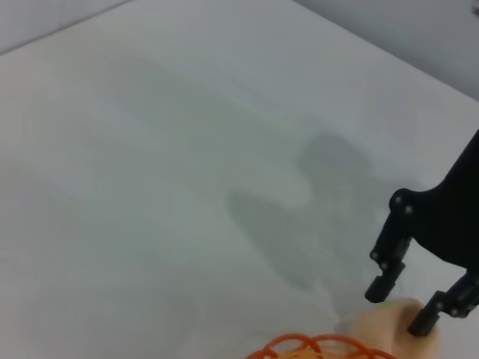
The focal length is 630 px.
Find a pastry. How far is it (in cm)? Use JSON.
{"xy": [386, 326], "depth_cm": 43.2}
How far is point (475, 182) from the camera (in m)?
0.347
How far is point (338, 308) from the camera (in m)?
0.462
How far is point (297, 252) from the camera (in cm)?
49.0
